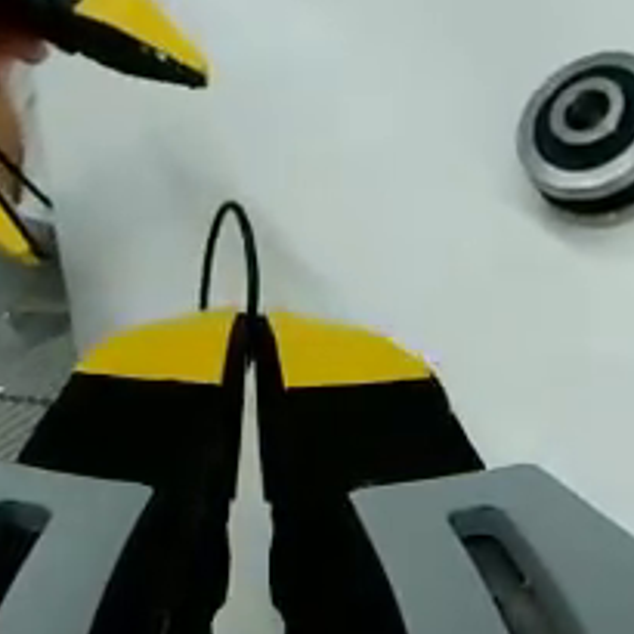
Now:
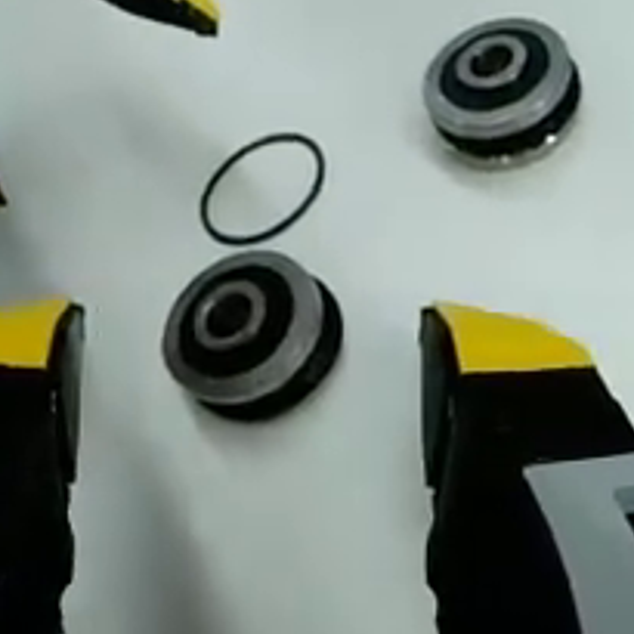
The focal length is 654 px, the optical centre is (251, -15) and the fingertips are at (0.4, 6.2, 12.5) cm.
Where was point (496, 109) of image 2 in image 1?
[598, 167]
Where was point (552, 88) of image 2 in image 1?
out of view
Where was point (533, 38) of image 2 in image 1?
[627, 76]
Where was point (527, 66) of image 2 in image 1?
[626, 113]
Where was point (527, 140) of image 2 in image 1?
[633, 194]
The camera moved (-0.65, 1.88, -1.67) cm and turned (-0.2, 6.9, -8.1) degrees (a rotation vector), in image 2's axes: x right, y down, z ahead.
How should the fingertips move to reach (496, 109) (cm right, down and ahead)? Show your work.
Same point in image 1: (598, 167)
Lens distortion: too large to triangulate
Estimated depth ~ 15.5 cm
Right of the camera ~ 6.2 cm
Down from the camera ~ 3.1 cm
Offset = (right, down, depth) - fingertips = (6.2, 3.1, 15.5) - (0.4, 6.2, 12.5) = (5.8, -3.1, 3.0) cm
Would the fingertips close on that exact spot? no
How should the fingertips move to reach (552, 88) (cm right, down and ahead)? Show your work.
Same point in image 1: out of view, so can't triangulate
Estimated depth ~ 15.1 cm
Right of the camera ~ 7.6 cm
Down from the camera ~ 2.6 cm
Offset = (right, down, depth) - fingertips = (7.6, 2.6, 15.1) - (0.4, 6.2, 12.5) = (7.2, -3.6, 2.6) cm
Would the fingertips close on that exact spot? no
